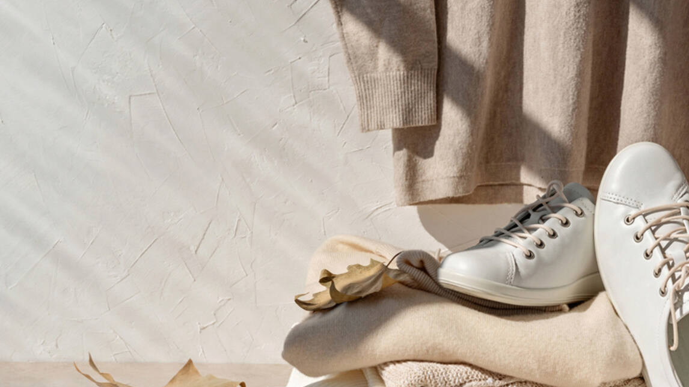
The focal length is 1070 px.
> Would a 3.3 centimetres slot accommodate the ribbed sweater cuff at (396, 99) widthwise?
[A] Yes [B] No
[B] No
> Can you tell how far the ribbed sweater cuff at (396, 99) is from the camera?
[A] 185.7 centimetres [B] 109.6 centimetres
[B] 109.6 centimetres
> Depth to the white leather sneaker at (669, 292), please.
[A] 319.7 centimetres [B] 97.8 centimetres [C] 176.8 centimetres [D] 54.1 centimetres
[B] 97.8 centimetres
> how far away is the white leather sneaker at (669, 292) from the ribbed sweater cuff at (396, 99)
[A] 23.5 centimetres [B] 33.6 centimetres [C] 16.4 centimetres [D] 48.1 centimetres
[B] 33.6 centimetres
